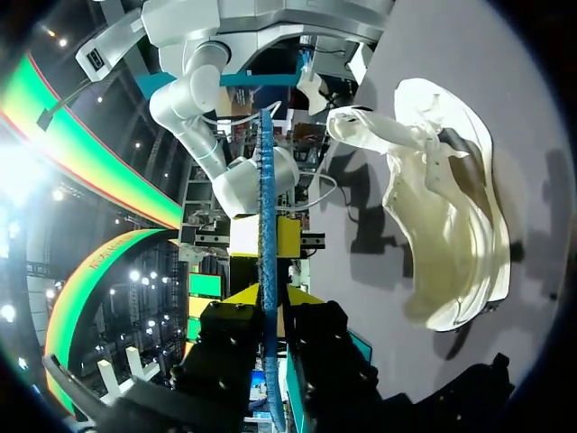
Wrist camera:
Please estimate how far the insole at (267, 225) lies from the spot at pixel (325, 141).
Measured point to point, the insole at (267, 225) and the spot at pixel (325, 141) are 122.8 inches apart.

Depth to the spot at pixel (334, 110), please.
The distance from the camera to the spot at pixel (334, 110) comes out to 5.5 inches.

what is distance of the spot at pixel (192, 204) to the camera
By my estimate, the spot at pixel (192, 204) is 93.1 inches from the camera.

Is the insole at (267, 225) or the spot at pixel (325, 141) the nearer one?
Of the two, the insole at (267, 225) and the spot at pixel (325, 141), the one nearest the camera is the insole at (267, 225).

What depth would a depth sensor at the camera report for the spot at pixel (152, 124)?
The distance from the camera to the spot at pixel (152, 124) is 172.3 inches.

